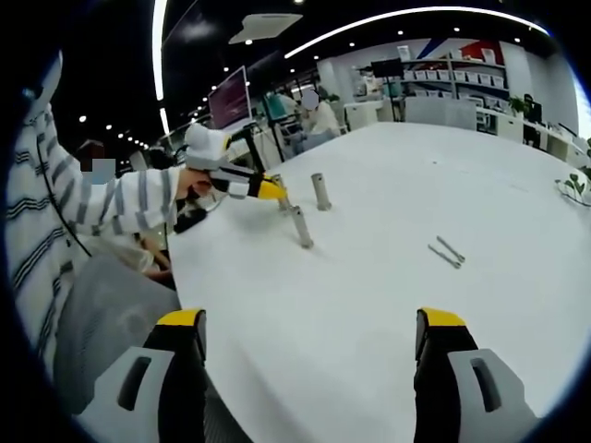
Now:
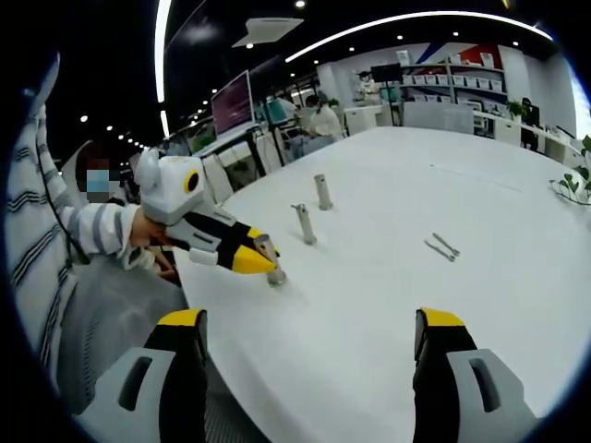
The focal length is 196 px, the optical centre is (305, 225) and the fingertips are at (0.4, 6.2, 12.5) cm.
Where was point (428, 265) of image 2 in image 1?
[431, 270]
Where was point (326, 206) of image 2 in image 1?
[324, 206]
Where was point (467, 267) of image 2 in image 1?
[472, 271]
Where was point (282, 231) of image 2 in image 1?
[278, 232]
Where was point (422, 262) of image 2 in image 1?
[425, 268]
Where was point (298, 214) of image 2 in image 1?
[293, 217]
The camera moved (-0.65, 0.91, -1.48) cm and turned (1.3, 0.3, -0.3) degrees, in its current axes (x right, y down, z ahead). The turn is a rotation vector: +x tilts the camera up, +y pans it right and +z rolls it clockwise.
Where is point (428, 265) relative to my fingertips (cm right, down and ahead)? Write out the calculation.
In image 1: (431, 270)
Lens distortion: too large to triangulate
Depth by eye ≈ 20.0 cm
Right of the camera ≈ 15.0 cm
Down from the camera ≈ 4.8 cm
From the fingertips = (right, down, depth) - fingertips = (15.0, 4.8, 20.0) - (0.4, 6.2, 12.5) = (14.6, -1.4, 7.5) cm
Would closing now pinch that exact spot? no
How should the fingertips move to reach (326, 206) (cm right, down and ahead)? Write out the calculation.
In image 1: (324, 206)
Lens distortion: small
Without the rotation = (324, 206) rotated by (-1.3, -0.3, 0.3) degrees = (323, 211)
Disparity in y = 211 - 206 = 5 px, too small to triangulate
Depth by eye ≈ 36.5 cm
Right of the camera ≈ 4.0 cm
Down from the camera ≈ -3.7 cm
From the fingertips = (right, down, depth) - fingertips = (4.0, -3.7, 36.5) - (0.4, 6.2, 12.5) = (3.6, -9.9, 24.0) cm
Would closing now pinch that exact spot? no
